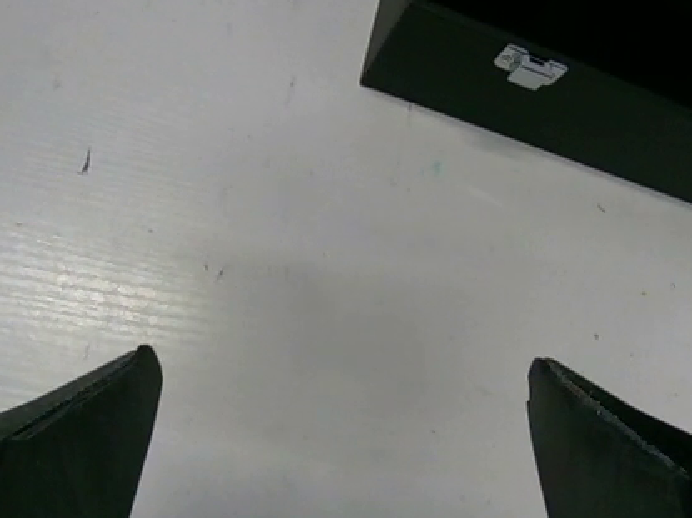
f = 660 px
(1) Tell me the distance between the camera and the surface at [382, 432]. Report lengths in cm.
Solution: roughly 31.6 cm
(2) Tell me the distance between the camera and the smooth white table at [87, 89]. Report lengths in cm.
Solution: roughly 31.3 cm
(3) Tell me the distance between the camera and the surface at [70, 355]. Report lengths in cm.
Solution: roughly 28.7 cm
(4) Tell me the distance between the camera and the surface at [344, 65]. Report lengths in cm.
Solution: roughly 35.0 cm
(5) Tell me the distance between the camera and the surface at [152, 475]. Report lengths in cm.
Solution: roughly 28.5 cm
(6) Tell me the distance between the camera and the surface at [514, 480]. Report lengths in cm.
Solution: roughly 32.8 cm
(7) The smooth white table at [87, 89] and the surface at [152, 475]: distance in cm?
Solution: roughly 18.1 cm
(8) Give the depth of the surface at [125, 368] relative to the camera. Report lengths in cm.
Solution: roughly 13.1 cm
